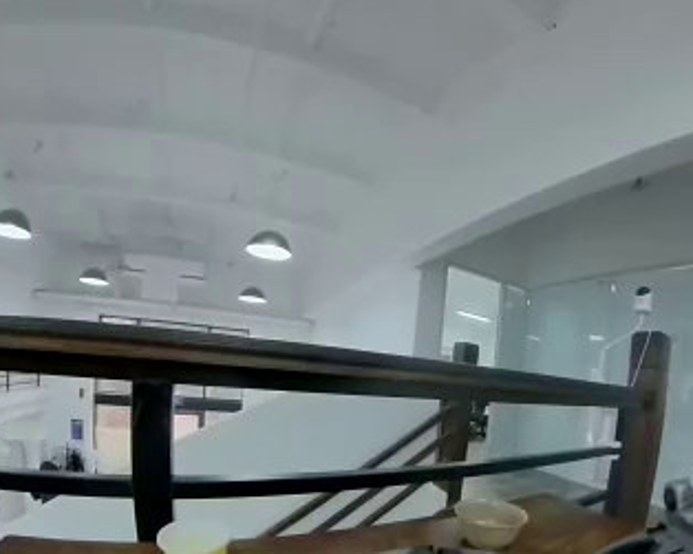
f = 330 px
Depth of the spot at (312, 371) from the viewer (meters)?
0.539 m, roughly.
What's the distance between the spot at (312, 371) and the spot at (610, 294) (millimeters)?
Straight line: 3808 mm.
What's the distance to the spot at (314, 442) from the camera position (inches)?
Approximately 75.6 in.
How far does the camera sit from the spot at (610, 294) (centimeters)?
The camera is 299.4 cm from the spot at (610, 294).
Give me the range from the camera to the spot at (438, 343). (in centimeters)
About 353.6 cm from the camera.
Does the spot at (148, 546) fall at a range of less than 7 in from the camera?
No.
